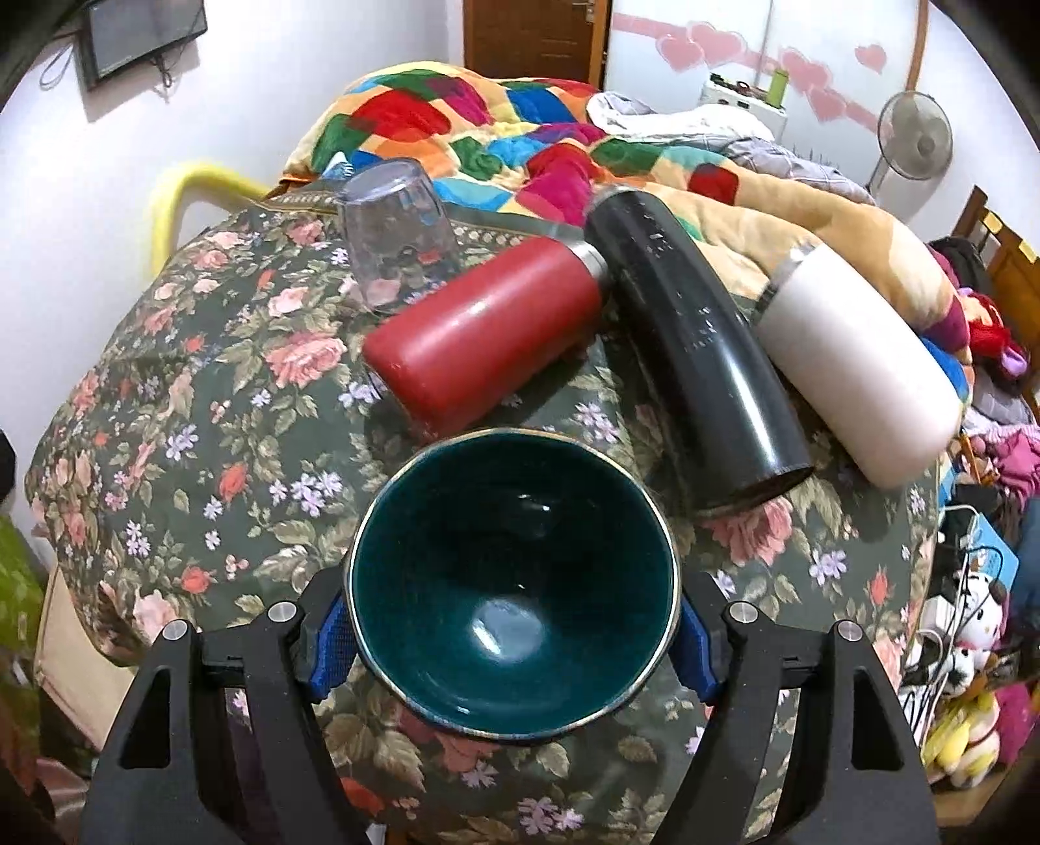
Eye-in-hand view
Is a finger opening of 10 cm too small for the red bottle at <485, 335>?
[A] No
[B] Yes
[A] No
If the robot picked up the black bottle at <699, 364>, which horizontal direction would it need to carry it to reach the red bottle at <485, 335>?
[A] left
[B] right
[A] left
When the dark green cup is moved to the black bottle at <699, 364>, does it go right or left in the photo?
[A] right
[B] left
[A] right
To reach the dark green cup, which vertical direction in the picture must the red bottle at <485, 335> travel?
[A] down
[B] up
[A] down
